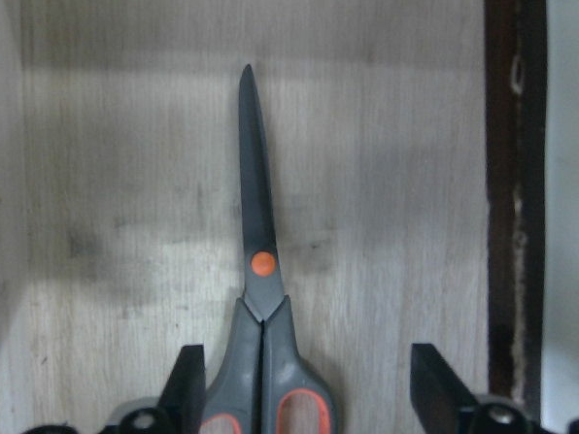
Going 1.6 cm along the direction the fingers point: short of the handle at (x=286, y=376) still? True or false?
true
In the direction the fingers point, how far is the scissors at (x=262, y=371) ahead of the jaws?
That'd be 29 mm.
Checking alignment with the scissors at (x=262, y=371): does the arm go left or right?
Left!
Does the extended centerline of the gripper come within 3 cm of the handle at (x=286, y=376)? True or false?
true
